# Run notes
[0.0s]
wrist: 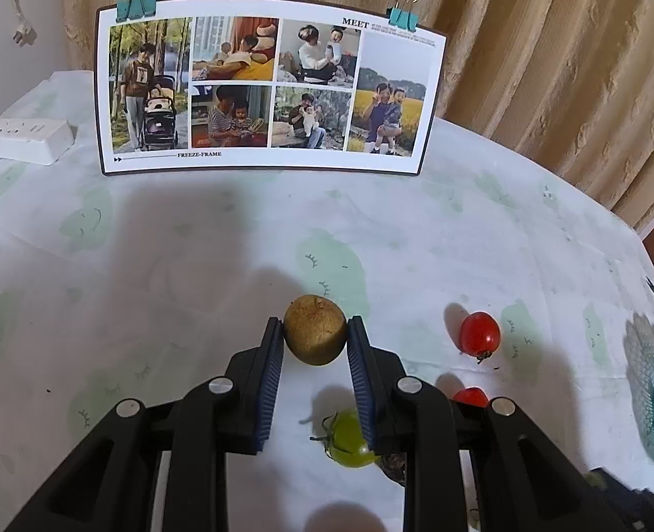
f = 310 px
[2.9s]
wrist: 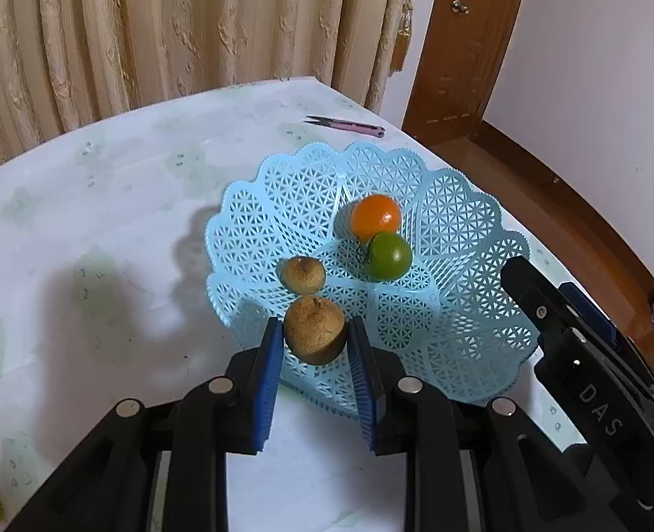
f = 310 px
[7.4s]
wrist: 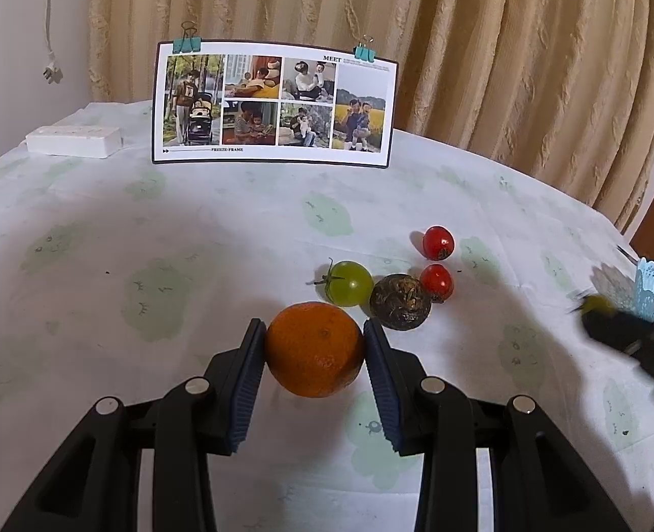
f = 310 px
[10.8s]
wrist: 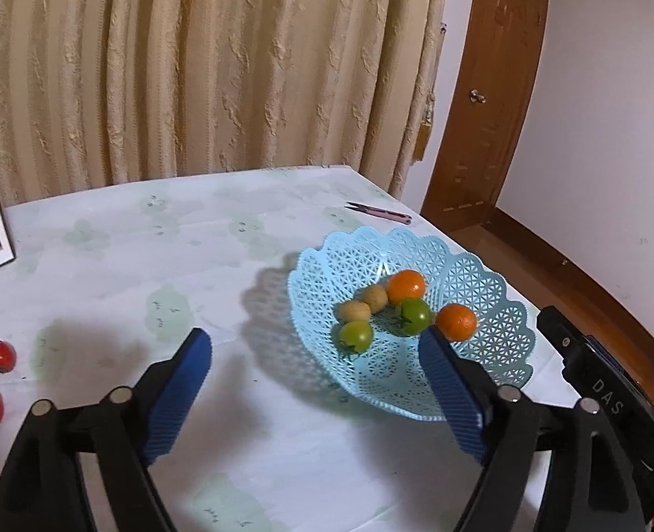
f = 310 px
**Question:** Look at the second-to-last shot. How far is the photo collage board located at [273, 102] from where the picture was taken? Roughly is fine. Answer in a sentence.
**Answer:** The photo collage board located at [273, 102] has a depth from the camera of 12 inches.

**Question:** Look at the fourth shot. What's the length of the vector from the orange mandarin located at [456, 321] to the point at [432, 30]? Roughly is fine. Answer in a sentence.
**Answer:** The real-world distance between the orange mandarin located at [456, 321] and the point at [432, 30] is approximately 42 inches.

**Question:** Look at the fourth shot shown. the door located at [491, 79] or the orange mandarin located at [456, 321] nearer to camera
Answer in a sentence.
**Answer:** Depth-wise, of the door located at [491, 79] and the orange mandarin located at [456, 321], the nearer is the orange mandarin.

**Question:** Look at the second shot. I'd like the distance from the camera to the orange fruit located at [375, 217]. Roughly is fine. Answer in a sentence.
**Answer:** The depth of the orange fruit located at [375, 217] is 9 inches.

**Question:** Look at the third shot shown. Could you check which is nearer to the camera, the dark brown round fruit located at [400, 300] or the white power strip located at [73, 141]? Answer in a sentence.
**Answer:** Weighing the dark brown round fruit located at [400, 300] against the white power strip located at [73, 141] for camera distance, the nearer is the dark brown round fruit.

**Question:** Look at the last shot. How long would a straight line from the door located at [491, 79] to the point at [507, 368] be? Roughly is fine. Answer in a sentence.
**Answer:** The distance of the door located at [491, 79] from the point at [507, 368] is about 73 inches.

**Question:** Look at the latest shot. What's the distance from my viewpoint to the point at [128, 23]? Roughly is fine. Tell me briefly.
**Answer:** The point at [128, 23] sits 17 inches from the camera.

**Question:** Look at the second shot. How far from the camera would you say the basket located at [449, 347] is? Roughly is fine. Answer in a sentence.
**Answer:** From where the picture was taken, the basket located at [449, 347] is about 7 inches away.

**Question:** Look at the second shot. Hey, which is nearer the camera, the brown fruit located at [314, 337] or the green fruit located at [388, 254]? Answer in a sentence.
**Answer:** Comparing the brown fruit located at [314, 337] and the green fruit located at [388, 254], the smaller distance from the camera belongs to the brown fruit.

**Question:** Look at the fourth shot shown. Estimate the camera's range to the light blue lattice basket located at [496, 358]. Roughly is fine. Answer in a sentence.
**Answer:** The image puts the light blue lattice basket located at [496, 358] at a depth of 9 inches.

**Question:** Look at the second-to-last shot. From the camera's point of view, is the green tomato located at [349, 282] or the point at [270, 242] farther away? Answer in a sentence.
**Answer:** Between the point at [270, 242] and the green tomato located at [349, 282], the more distant from the lens is the point at [270, 242].

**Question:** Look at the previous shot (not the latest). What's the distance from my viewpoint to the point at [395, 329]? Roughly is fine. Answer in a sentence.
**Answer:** Looking through the camera, the point at [395, 329] is about 8 inches away.

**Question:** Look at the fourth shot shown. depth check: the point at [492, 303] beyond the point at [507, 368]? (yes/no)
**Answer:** Yes

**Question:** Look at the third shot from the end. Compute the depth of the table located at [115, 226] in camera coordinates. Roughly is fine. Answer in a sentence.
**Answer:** The table located at [115, 226] has a depth from the camera of 9 inches.

